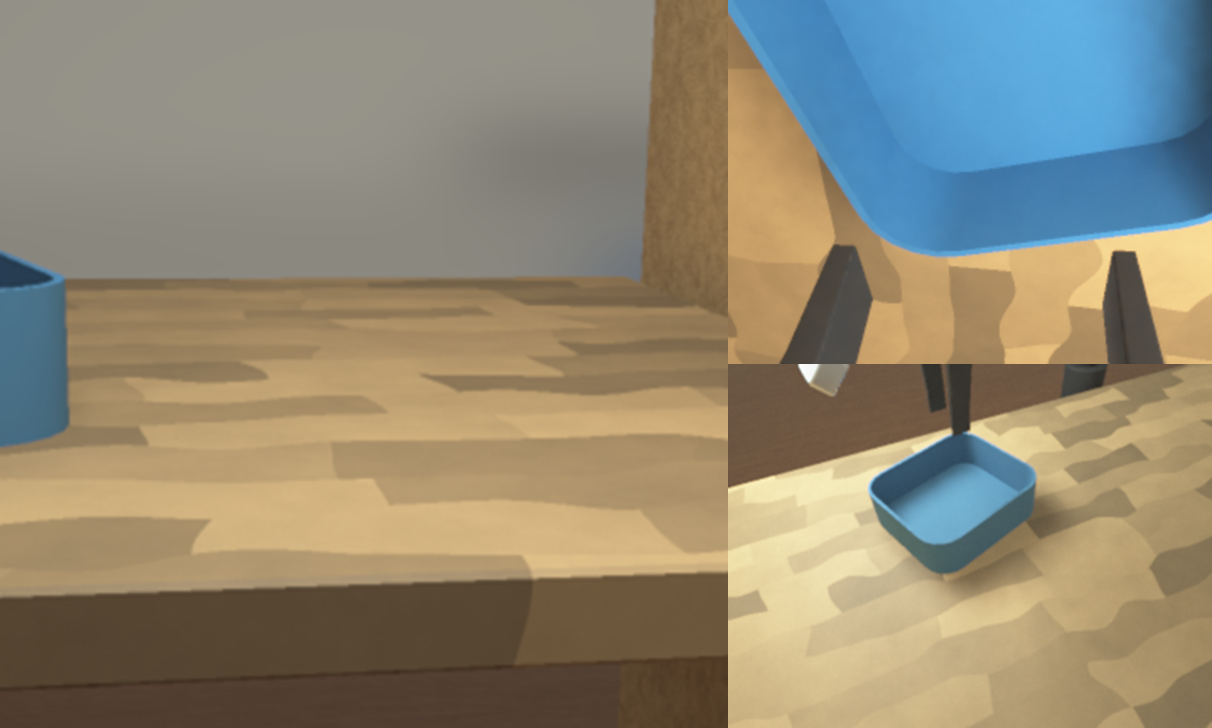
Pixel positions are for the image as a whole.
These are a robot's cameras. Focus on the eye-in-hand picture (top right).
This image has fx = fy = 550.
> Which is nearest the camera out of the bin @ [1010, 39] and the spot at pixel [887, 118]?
the bin @ [1010, 39]
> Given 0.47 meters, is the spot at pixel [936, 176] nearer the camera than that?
yes
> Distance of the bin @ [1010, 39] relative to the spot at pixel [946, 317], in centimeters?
23.4 centimeters
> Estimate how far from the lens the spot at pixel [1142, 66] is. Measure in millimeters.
244 millimeters
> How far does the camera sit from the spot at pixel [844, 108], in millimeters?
245 millimeters
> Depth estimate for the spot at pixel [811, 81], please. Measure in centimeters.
22.3 centimeters
